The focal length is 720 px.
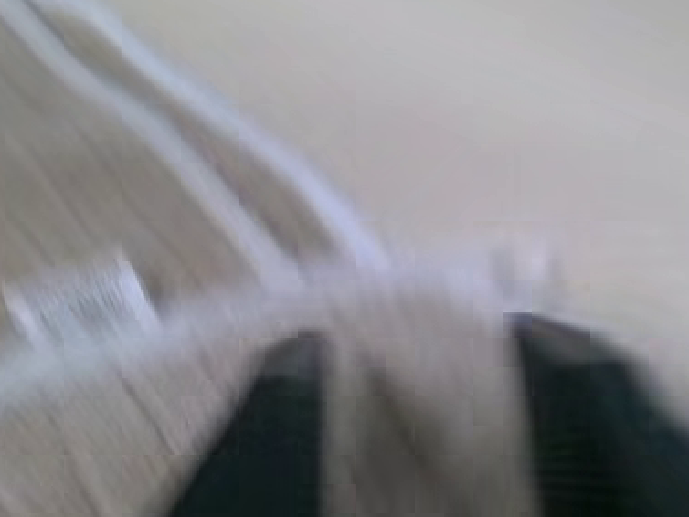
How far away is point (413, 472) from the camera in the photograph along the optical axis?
0.100 meters

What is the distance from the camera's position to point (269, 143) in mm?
183

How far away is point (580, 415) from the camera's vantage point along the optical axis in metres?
0.073

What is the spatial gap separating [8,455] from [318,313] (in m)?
0.054

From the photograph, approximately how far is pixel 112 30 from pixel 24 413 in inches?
6.18

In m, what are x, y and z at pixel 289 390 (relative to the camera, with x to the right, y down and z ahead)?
(-0.006, 0.014, 0.078)

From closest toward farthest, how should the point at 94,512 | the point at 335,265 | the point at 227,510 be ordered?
the point at 227,510 < the point at 94,512 < the point at 335,265

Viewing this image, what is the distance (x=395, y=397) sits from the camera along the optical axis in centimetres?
11.0

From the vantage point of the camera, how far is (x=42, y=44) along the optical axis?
0.225 m

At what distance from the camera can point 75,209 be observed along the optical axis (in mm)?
156

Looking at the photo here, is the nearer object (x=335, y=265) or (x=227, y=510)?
(x=227, y=510)

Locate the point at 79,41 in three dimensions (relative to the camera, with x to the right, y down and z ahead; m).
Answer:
(-0.082, -0.067, 0.227)

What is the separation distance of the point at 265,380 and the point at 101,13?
0.203m

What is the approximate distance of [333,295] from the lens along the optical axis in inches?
5.04

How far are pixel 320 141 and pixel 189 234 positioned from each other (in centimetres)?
5.0

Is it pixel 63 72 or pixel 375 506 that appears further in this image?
pixel 63 72

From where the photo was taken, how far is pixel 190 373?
110mm

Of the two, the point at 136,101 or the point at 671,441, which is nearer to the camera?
the point at 671,441

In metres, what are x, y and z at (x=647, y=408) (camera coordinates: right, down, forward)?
(0.031, 0.015, 0.073)

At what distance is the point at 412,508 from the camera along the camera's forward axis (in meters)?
0.096

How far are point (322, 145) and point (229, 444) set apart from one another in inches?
4.82

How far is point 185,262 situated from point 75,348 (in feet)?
0.098

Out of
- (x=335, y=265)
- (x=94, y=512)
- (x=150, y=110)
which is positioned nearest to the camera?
(x=94, y=512)
